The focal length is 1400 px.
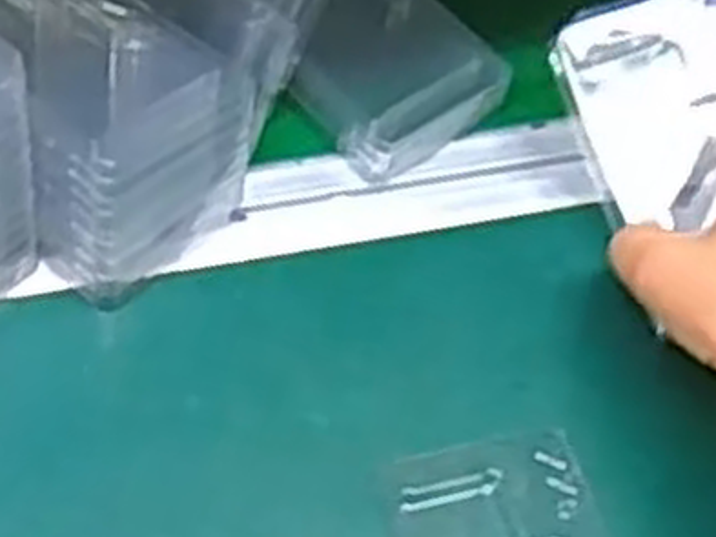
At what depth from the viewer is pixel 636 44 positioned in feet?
1.812

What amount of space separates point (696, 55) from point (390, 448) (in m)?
0.192

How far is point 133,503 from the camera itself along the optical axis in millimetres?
479

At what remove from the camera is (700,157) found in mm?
560

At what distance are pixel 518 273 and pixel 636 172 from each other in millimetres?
62

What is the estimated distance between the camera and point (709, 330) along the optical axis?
1.550 feet

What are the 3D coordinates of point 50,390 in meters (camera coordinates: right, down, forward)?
(-0.111, 0.044, 0.497)

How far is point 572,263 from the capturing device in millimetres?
548

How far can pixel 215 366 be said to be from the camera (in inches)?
20.25

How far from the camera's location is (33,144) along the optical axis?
1.574ft

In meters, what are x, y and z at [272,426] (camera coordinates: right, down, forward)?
(-0.031, 0.057, 0.504)

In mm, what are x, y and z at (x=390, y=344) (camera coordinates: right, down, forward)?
(12, 29, 528)

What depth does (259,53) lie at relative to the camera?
0.525 metres

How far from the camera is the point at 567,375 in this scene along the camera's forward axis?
526mm

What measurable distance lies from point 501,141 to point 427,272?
3.17 inches
